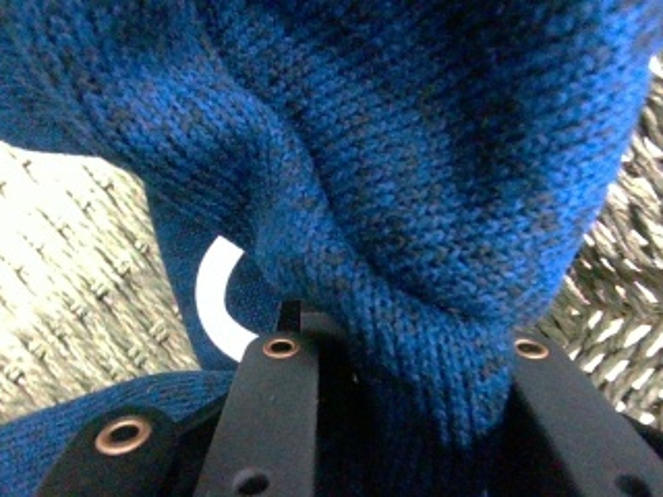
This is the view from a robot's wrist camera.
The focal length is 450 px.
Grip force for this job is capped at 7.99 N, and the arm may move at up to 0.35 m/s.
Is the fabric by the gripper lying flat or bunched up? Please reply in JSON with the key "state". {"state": "bunched up"}
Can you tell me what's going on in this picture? A dark gripper with copper-coloured ringed holes is at a bunched blue knitted garment, with a pale woven surface behind it.
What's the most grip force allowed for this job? The grip force is capped at 7.99 N.
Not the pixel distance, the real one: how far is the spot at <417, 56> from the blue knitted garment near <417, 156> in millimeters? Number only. 13
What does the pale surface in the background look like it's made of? It looks like it's made of woven, straw-like fibres.
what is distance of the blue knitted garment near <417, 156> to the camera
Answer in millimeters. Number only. 63
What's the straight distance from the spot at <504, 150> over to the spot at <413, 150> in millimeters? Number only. 12
